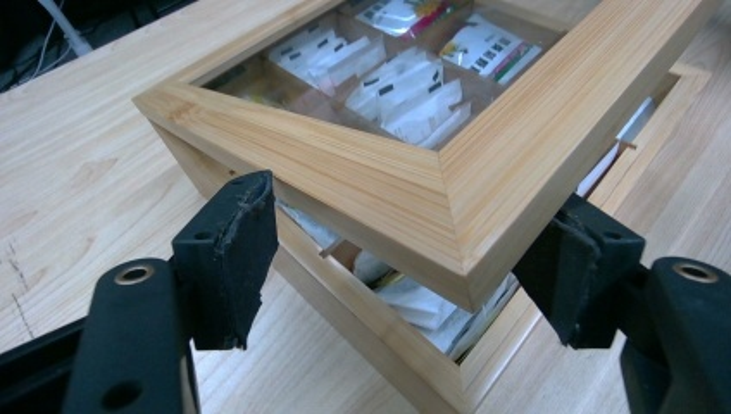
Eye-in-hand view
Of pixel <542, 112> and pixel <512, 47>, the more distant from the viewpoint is pixel <512, 47>.
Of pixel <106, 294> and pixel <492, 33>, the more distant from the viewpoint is pixel <492, 33>.
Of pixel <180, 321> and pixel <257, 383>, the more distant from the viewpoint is pixel <257, 383>.
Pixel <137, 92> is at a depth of 36 centimeters.
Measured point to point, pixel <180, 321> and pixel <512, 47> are 25 centimeters apart.
